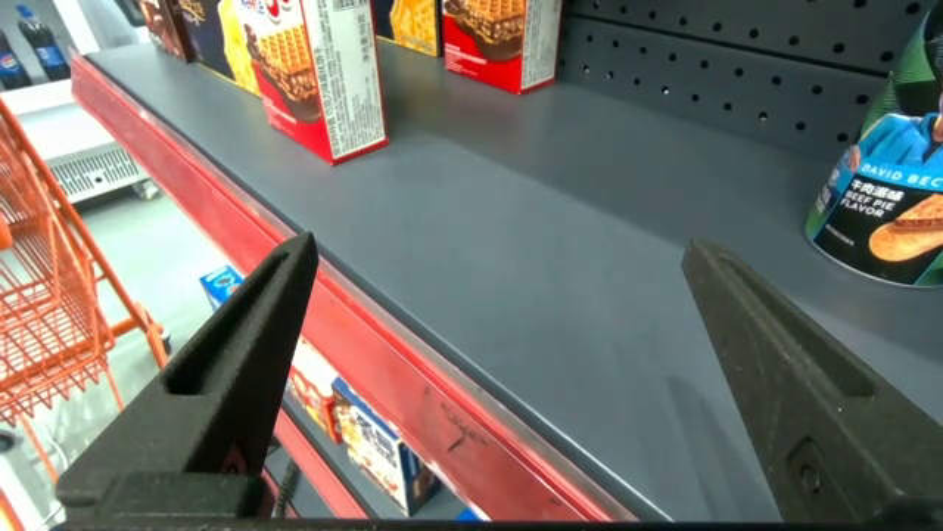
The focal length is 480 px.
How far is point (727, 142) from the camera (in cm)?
35.3
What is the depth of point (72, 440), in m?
1.101
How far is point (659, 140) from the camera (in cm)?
35.8
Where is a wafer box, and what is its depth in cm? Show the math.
Pixel: (498, 31)
Edges: (444, 47), (556, 47)
Span in the image = 556 - 444 = 112 px
Real span ≈ 10.6 cm
Depth = focal length × real span / span in the image = 480 × 10.6 / 112 = 45.4 cm
